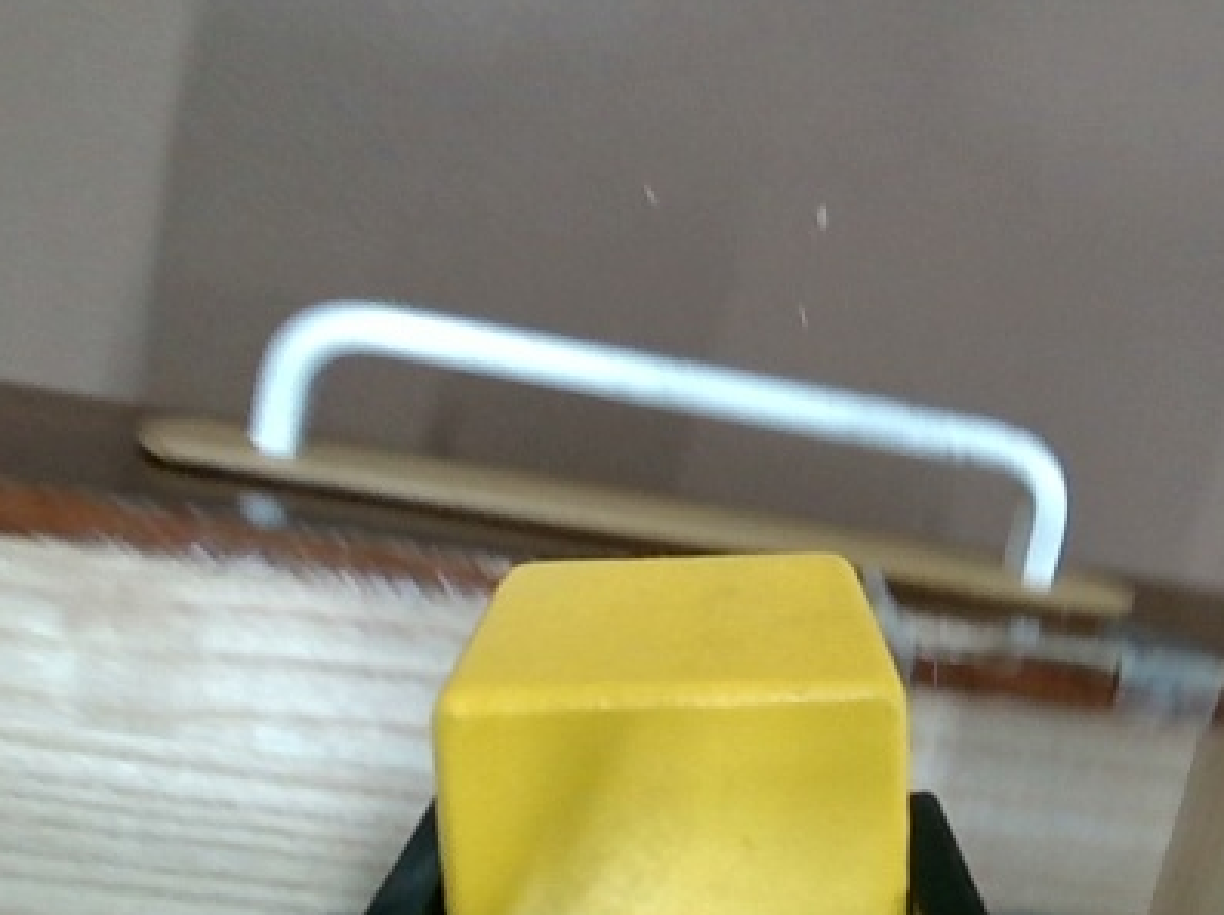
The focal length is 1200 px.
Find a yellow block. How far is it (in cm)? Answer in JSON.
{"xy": [673, 744], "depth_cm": 13.0}
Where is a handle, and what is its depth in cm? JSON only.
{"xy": [349, 328], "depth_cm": 22.0}
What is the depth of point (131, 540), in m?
0.186
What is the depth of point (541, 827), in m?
0.130
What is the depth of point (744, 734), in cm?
13.0
